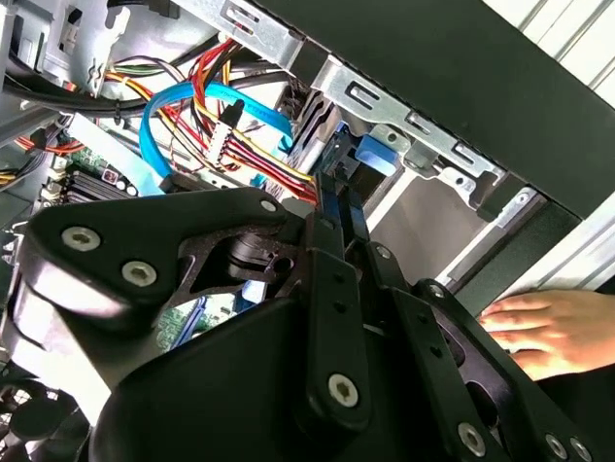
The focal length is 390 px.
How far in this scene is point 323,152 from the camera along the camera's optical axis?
0.17 metres

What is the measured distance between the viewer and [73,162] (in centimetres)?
30.3

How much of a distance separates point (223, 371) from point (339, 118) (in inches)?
5.04

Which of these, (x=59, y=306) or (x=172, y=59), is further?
(x=172, y=59)

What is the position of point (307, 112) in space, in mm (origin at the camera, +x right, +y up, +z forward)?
(0, 73, 236)

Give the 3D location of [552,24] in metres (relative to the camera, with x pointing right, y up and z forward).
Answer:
(0.178, 0.149, 0.276)

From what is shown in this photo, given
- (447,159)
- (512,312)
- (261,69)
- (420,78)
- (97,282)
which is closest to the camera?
(97,282)

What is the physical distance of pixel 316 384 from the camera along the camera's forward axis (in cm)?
6.3

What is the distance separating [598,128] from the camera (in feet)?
0.45

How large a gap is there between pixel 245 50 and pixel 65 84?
4.73 inches

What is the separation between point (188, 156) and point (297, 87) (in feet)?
0.36

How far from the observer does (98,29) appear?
217mm

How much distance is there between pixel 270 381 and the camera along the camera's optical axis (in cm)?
6.9

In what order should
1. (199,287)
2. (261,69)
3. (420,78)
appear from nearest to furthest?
1. (199,287)
2. (420,78)
3. (261,69)

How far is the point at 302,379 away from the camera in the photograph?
0.216ft

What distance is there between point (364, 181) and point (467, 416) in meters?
0.11

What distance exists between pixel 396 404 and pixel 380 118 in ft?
0.32

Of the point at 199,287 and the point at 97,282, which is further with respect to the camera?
the point at 199,287

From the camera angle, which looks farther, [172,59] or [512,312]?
[512,312]

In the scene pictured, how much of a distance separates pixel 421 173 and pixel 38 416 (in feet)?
1.21

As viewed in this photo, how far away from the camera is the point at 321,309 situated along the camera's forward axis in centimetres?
8.1

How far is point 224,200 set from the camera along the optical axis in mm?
103

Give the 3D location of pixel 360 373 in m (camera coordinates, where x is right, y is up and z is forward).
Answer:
(0.010, -0.026, 0.070)
